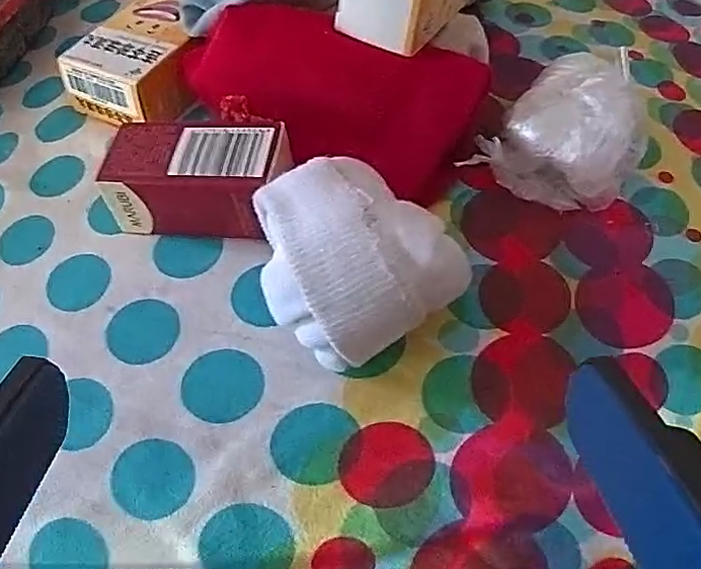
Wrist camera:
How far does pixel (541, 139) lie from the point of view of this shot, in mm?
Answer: 198 millimetres
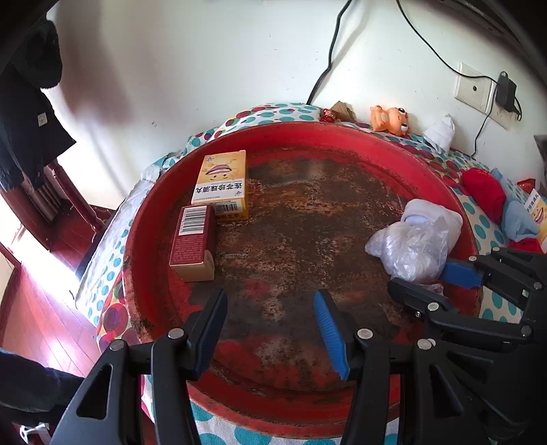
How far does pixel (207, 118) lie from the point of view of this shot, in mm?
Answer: 442 millimetres
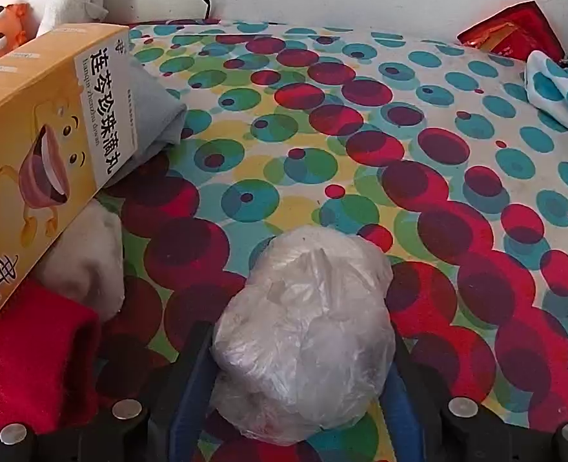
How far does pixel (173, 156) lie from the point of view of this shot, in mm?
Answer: 188 millimetres
